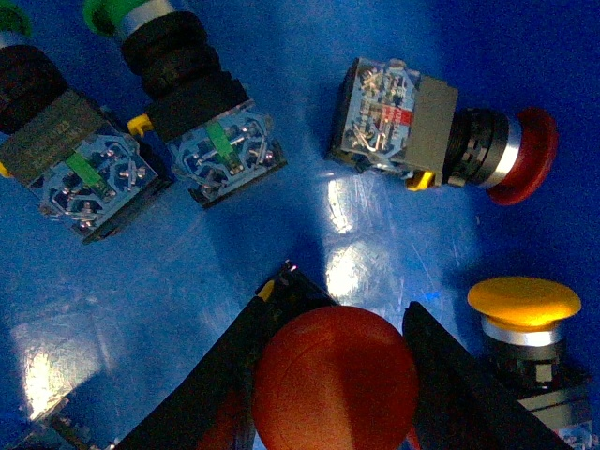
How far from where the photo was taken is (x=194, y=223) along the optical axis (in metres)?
0.151

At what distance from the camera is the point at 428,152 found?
0.135 meters

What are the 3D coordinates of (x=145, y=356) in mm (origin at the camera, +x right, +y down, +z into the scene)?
(-61, 51, 149)

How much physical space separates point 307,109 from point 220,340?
10.9 cm

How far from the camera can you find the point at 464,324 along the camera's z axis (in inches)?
6.57

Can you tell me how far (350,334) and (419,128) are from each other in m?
0.085

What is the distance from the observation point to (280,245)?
0.511ft

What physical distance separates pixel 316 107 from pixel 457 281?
0.098 metres

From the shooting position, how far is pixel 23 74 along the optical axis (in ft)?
0.382

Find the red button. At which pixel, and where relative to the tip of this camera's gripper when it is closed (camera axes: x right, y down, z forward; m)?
[333,384], offset (-0.002, 0.012, -0.022)

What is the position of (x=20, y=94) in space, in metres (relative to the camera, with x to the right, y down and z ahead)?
(-0.087, -0.042, 0.116)

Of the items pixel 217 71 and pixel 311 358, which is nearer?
pixel 311 358

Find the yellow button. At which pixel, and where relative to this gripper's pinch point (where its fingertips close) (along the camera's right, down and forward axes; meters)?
(524, 304), offset (0.075, 0.006, 0.036)

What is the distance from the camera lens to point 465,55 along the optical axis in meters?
0.162

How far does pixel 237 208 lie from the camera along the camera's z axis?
0.503 feet

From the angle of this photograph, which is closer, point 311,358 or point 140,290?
point 311,358

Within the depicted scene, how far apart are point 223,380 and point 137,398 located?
0.103 meters

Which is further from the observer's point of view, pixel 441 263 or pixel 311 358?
pixel 441 263

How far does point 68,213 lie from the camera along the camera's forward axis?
120 millimetres
